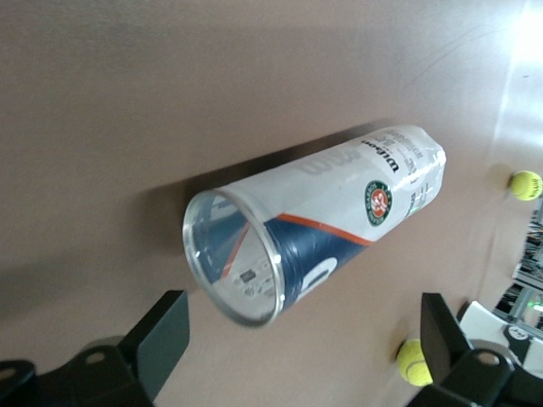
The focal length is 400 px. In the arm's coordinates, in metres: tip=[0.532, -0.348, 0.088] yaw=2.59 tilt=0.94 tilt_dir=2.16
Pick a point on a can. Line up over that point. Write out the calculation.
Can: at (265, 236)
Going straight down, the gripper lands at: (168, 232)
Error right in the picture ≈ 0.016 m
Error up in the picture ≈ 0.014 m
Picture right, in the arm's axes = (cos(yaw), sin(yaw)) = (cos(2.59), sin(2.59)) = (-0.852, 0.524)
Picture up, in the arm's axes = (-sin(yaw), cos(yaw)) = (-0.524, -0.852)
Move = error right × picture right + error up × picture up = 0.016 × (-0.852, 0.524) + 0.014 × (-0.524, -0.852) = (-0.021, -0.004) m
Goal = tip + move = (0.532, -0.348) + (-0.021, -0.004) = (0.511, -0.352) m
Length of the move = √((-0.021)² + (-0.004)²) = 0.021 m
Already lined up (within 0.02 m)? 0.021 ≥ 0.02, so no
